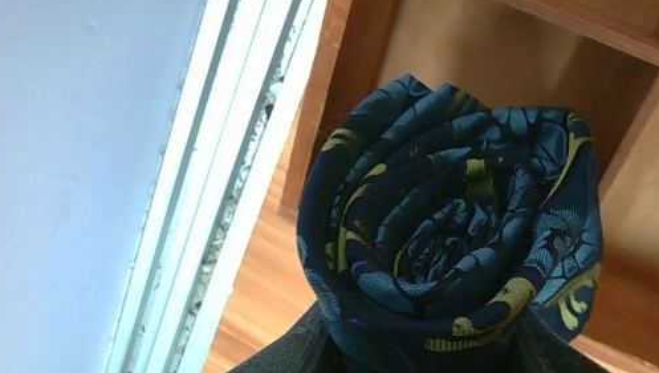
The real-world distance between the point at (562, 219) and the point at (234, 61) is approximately 18.4 centimetres.
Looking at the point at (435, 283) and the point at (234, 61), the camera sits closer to the point at (435, 283).
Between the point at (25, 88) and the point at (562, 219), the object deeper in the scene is the point at (25, 88).
